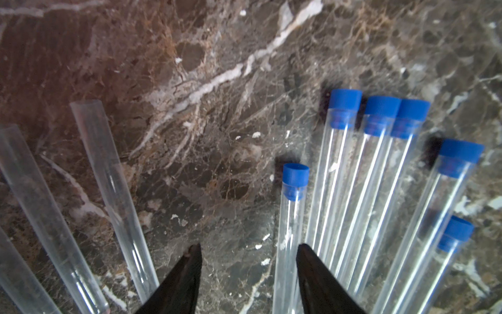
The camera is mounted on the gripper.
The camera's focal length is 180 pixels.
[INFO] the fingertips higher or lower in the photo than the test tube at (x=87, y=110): lower
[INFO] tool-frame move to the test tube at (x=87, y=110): left by 106 millimetres, up by 59 millimetres and forward by 54 millimetres
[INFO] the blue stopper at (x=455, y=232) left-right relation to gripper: right
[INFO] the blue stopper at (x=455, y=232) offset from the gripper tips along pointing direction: 13 millimetres
